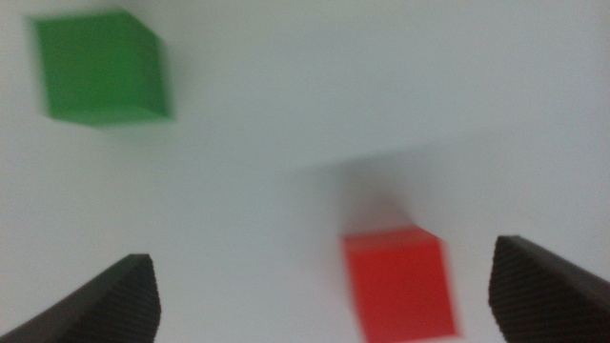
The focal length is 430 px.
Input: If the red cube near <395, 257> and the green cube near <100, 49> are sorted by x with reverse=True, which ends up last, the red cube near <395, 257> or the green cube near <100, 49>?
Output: The green cube.
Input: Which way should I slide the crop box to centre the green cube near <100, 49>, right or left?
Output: Left.
